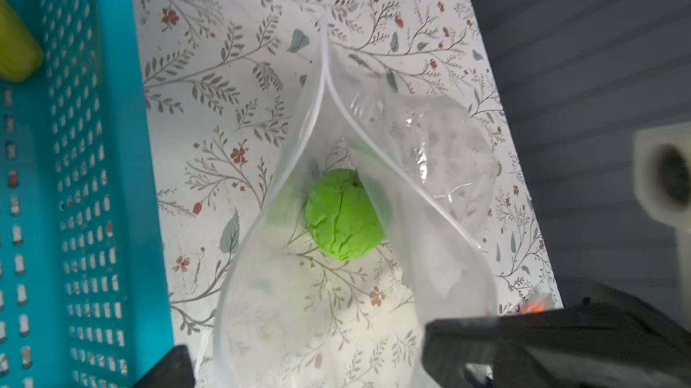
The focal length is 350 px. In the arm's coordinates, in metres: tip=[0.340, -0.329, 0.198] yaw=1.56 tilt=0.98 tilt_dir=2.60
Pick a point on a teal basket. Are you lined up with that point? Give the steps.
Teal basket: pixel (11, 320)
Spot straight below the gripper: (174, 323)
Error right in the image ≈ -0.082 m
Error up in the image ≈ 0.005 m
Image right, in the arm's axes = (cos(yaw), sin(yaw)) = (cos(1.56), sin(1.56)) = (0.011, 1.000)
Image up, in the arm's axes = (-sin(yaw), cos(yaw)) = (-1.000, 0.011)
Move = error right · image right + error up · image up = -0.082 · (0.011, 1.000) + 0.005 · (-1.000, 0.011) = (-0.006, -0.082) m
Goal = tip + move = (0.340, -0.329) + (-0.006, -0.082) = (0.334, -0.411) m
Length of the move = √((-0.006)² + (-0.082)²) = 0.082 m
Lined up (within 0.02 m)? 0.082 ≥ 0.02, so no
